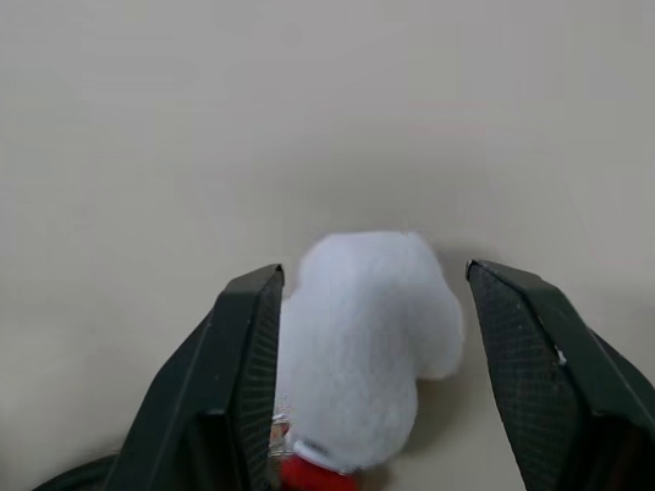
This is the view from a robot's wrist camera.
Give the depth of the point at (354, 254) relative to the camera. [millimetres] A rough figure will do.

I'd say 129 mm.

Give the depth of the point at (618, 392) relative to the camera. [millimetres] A rough figure will do.

I'd say 63 mm.

Give the depth of the point at (363, 241) relative to the camera. [millimetres] A rough figure will do.

I'd say 132 mm.

Give the depth of the point at (583, 413) relative to the camera. [millimetres] A rough figure will do.

I'd say 62 mm.

